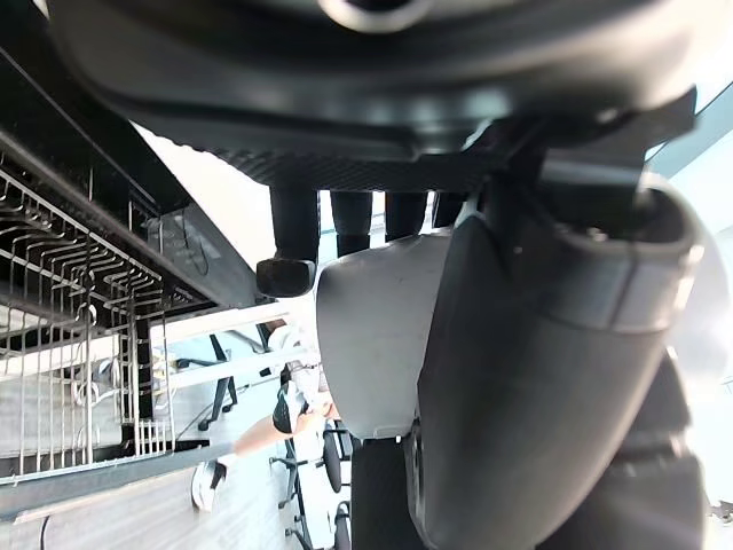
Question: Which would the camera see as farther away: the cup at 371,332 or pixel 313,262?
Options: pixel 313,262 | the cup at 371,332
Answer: pixel 313,262

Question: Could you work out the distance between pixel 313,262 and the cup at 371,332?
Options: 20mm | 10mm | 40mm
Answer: 40mm

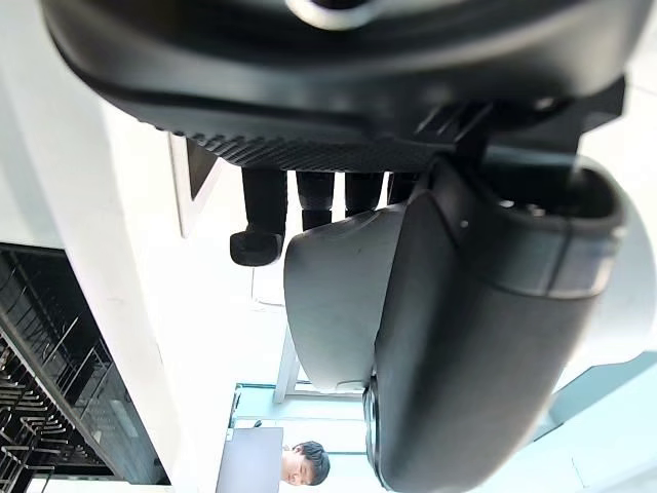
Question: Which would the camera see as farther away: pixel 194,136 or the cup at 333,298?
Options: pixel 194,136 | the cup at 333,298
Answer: the cup at 333,298

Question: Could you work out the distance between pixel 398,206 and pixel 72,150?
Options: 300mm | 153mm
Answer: 153mm

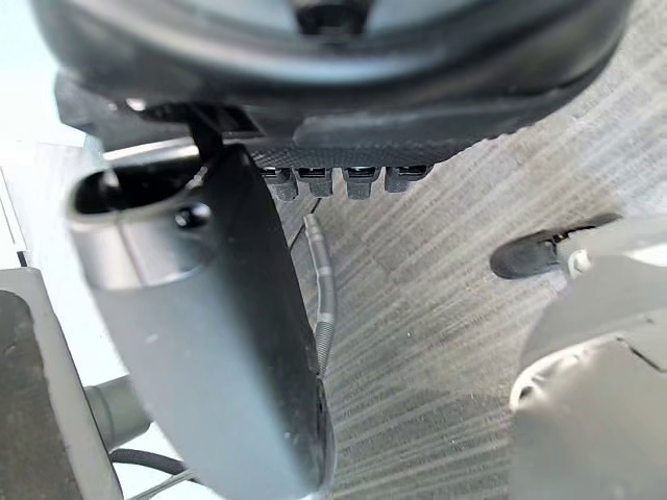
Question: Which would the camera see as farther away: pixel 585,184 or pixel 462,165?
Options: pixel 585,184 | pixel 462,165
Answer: pixel 462,165

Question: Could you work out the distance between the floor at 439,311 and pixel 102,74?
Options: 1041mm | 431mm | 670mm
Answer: 670mm

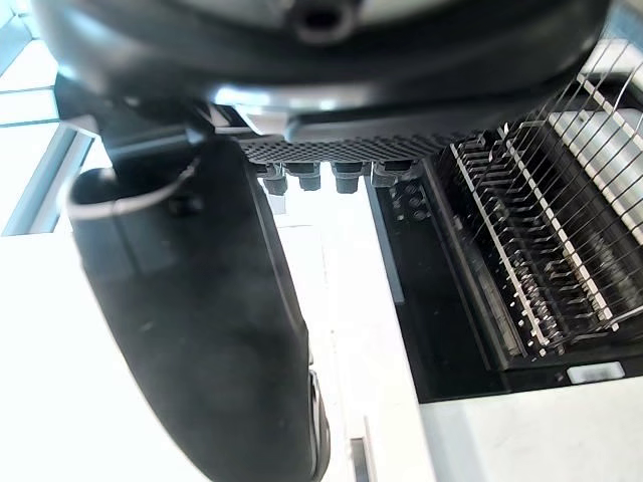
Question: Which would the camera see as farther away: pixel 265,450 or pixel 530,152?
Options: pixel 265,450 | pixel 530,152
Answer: pixel 530,152

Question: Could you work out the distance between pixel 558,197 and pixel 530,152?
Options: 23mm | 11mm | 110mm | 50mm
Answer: 110mm

